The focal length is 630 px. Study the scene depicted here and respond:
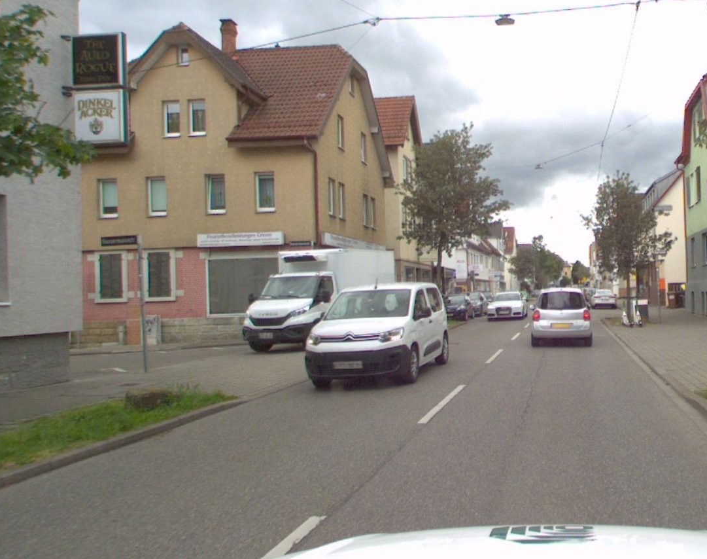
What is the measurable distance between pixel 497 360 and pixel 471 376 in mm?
2524

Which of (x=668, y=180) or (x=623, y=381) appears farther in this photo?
(x=668, y=180)

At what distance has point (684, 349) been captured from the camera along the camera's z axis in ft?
44.8

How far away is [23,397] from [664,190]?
138ft

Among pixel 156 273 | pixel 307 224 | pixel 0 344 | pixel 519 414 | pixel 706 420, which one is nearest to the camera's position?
pixel 706 420

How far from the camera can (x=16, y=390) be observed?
514 inches

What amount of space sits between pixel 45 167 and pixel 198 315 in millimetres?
19830

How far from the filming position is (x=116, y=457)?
7.40 m

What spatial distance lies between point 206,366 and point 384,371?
662cm

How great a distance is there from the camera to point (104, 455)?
24.5ft

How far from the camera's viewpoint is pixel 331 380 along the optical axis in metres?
11.9

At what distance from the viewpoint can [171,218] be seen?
2721cm

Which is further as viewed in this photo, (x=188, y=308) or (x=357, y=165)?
(x=357, y=165)

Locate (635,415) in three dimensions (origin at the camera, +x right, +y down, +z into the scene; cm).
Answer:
(337, 163, 708)

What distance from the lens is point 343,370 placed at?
11193 millimetres

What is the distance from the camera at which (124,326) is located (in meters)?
27.8

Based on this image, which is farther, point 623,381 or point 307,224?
point 307,224

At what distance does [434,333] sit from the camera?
12.7 metres

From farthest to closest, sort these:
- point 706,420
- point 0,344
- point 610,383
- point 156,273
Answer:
point 156,273 → point 0,344 → point 610,383 → point 706,420

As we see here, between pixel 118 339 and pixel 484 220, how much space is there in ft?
49.6

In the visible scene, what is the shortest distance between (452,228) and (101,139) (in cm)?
1655

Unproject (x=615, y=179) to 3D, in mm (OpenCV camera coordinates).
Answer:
(11668, -4494, 26604)

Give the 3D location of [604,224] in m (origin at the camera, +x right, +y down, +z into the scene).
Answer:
(11.03, -2.41, 26.36)
